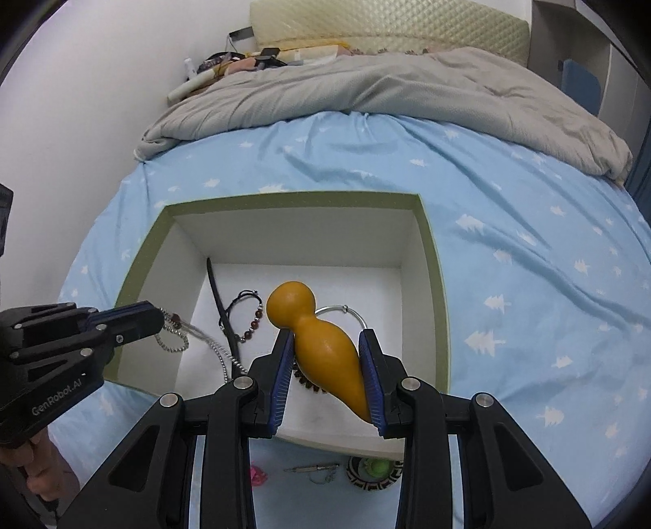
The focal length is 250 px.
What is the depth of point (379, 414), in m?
0.070
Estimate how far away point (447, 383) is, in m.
0.106
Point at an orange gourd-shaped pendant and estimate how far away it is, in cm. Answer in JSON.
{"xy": [326, 355], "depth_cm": 10.5}
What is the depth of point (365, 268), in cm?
26.9
